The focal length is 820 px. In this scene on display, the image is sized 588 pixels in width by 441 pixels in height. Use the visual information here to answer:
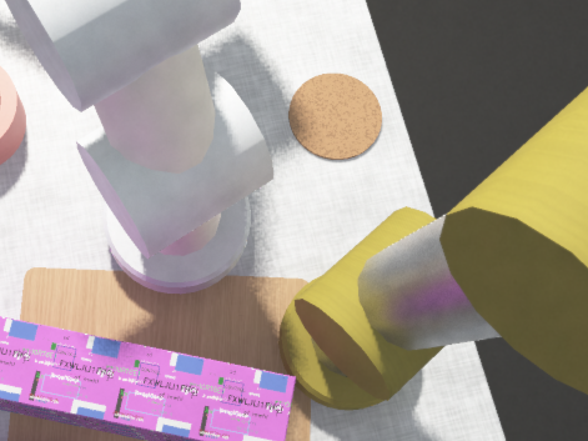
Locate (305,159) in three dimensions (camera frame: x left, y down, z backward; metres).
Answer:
(-0.011, -0.062, -0.840)

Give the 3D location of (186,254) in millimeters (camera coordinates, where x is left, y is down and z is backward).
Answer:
(100, 31, -756)

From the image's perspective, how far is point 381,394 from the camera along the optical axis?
59.0 cm

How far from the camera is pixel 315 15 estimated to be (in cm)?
89.2

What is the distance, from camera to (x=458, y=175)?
1671 mm

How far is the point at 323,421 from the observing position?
2.504ft

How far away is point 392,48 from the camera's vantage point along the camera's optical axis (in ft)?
5.71

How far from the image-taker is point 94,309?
0.77 meters

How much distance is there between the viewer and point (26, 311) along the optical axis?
758mm

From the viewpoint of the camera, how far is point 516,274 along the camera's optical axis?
12.53 inches

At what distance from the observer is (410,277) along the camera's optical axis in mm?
466

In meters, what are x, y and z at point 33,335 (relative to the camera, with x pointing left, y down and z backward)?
(0.178, 0.078, -0.544)
